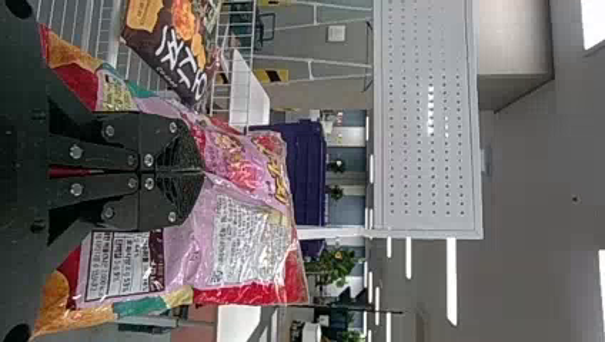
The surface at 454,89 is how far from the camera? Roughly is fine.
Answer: 22 inches from the camera.
